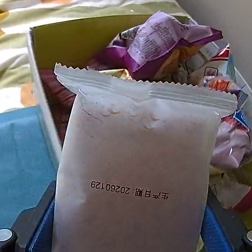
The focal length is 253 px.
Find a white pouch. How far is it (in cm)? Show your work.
Location: (133, 188)
Endpoints: (57, 178), (205, 201)
Span in the image = √((205 - 57)² + (201 - 178)²) = 150 px
True span ≈ 6.0 cm
Distance = focal length · true span / span in the image = 253 · 6.0 / 150 = 10.1 cm
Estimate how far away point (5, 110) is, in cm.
52.7
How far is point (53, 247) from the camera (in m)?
0.091
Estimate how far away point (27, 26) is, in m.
0.690
